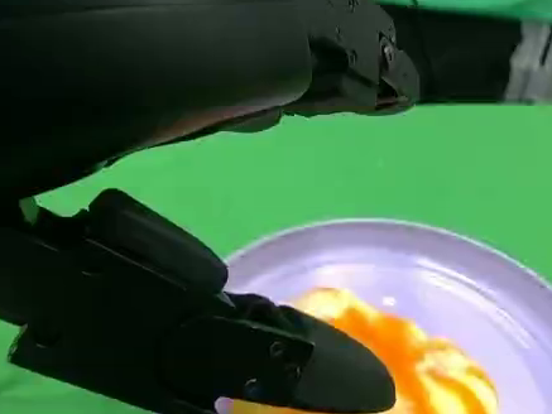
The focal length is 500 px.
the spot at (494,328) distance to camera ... 9.4 in
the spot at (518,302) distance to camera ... 9.5 in
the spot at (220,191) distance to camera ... 14.4 in
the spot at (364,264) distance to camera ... 10.7 in
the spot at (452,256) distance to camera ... 10.5 in
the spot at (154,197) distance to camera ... 14.1 in
